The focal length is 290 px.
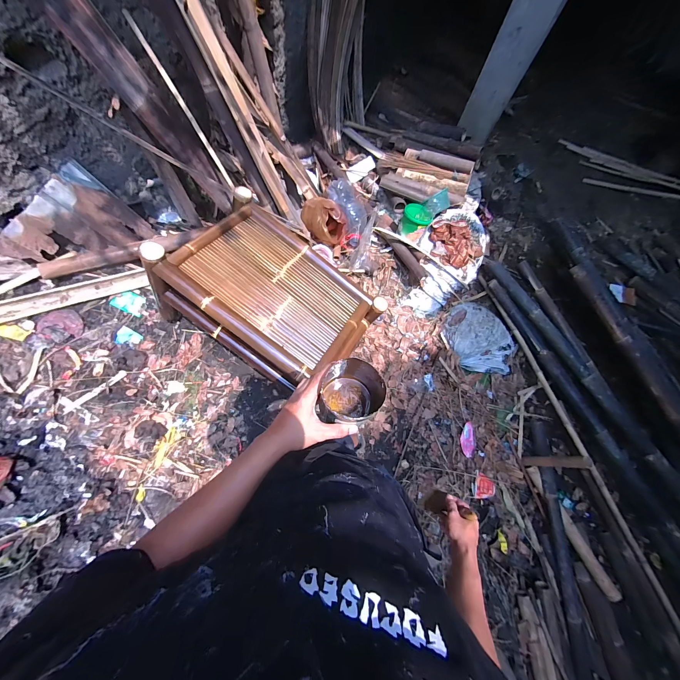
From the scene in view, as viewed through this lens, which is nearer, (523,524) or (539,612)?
(539,612)

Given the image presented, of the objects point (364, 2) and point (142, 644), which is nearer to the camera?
point (142, 644)

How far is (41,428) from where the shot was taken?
1192 millimetres

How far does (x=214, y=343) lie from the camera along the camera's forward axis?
1.486 m

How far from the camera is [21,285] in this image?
54.52 inches

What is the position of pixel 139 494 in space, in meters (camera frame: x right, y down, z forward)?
(-0.809, 0.621, 1.155)

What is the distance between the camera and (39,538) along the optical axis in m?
1.015

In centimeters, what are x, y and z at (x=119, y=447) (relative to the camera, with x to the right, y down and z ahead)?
(-94.1, 45.9, 122.2)

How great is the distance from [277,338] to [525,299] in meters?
1.689

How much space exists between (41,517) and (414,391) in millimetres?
1693

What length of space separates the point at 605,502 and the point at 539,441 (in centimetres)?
48.2

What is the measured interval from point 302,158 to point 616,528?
124.93 inches

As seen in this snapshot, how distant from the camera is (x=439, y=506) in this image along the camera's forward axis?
2.404 ft

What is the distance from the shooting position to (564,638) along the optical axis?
141.3 cm

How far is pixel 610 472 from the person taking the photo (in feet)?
5.841

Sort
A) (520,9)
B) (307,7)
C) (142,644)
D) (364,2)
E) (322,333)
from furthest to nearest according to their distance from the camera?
1. (364,2)
2. (307,7)
3. (520,9)
4. (322,333)
5. (142,644)

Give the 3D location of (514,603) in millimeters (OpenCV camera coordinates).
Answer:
(840, 1269, 1382)

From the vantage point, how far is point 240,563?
0.739 feet

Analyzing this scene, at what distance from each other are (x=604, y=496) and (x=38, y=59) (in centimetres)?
340.4

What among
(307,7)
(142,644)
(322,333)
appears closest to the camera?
(142,644)

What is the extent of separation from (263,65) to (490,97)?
4.258 ft

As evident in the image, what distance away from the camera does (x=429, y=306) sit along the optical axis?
1.821 m

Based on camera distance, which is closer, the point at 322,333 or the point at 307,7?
the point at 322,333
